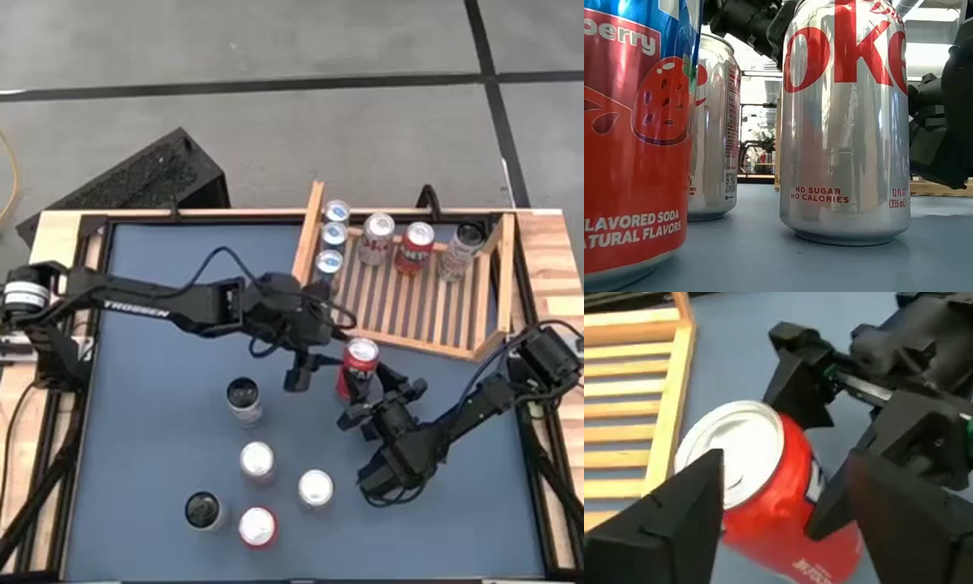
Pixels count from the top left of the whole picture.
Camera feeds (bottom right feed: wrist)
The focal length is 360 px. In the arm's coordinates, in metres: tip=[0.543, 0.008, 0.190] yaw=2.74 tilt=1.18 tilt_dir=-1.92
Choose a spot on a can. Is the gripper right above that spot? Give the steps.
Can: at (761, 489)
Going straight down, the gripper lands at: (795, 551)
Gap right in the picture ≈ -0.012 m
Gap up in the picture ≈ 0.012 m
Picture right, in the arm's axes = (cos(yaw), sin(yaw)) = (cos(2.74), sin(2.74)) = (-0.920, 0.391)
Picture up, in the arm's axes = (-sin(yaw), cos(yaw)) = (-0.391, -0.920)
Move = gap right * picture right + gap up * picture up = -0.012 * (-0.920, 0.391) + 0.012 * (-0.391, -0.920) = (0.006, -0.016) m
New position = tip + move = (0.543, 0.008) + (0.006, -0.016) = (0.549, -0.008) m
Length of the move = sqrt(0.006^2 + (-0.016)^2) = 0.017 m
Lined up (within 0.02 m)? 0.017 < 0.02, so yes
